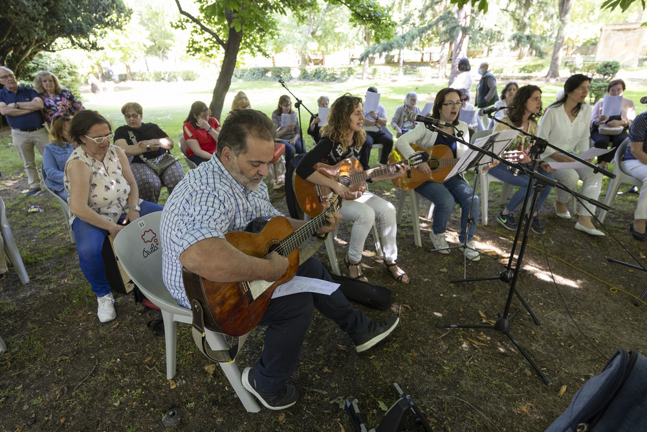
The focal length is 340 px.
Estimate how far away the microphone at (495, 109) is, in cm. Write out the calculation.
Edge pixels: (478, 112), (510, 107)
Actual size across the view ≈ 27.4 cm
Size in the image = √((510 - 478)² + (112 - 107)²) = 32 px
Depth = focal length × actual size / size in the image = 340 × 27.4 / 32 = 291.1 cm
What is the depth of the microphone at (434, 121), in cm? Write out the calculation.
Edge pixels: (408, 113), (453, 127)
Actual size across the view ≈ 32.6 cm
Size in the image = √((453 - 408)² + (127 - 113)²) = 47 px
Depth = focal length × actual size / size in the image = 340 × 32.6 / 47 = 235.8 cm
